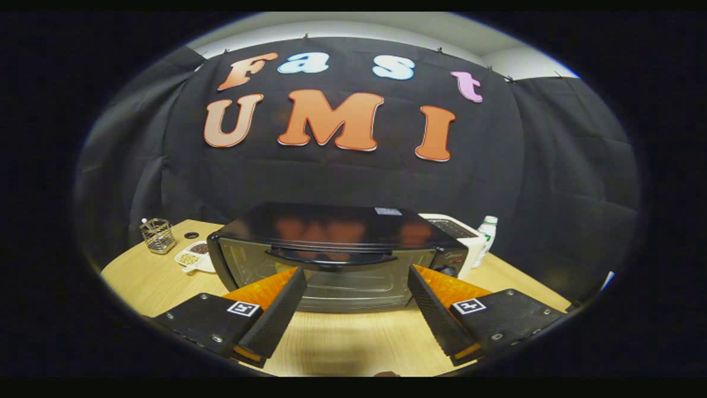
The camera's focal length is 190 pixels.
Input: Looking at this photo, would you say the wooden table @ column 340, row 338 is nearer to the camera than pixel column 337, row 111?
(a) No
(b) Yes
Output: b
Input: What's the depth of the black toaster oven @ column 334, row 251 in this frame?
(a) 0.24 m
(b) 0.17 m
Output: a
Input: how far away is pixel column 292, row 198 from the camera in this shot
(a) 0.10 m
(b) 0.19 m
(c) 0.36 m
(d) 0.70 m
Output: d
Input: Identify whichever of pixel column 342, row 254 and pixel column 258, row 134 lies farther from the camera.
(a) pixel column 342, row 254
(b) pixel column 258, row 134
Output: b
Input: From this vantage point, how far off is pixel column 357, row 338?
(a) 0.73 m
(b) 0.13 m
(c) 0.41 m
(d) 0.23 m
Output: d
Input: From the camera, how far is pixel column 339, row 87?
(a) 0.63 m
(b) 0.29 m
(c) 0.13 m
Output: a
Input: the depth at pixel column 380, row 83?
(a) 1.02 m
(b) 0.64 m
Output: b
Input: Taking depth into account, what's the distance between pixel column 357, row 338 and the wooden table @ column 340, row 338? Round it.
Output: 0.03 m.
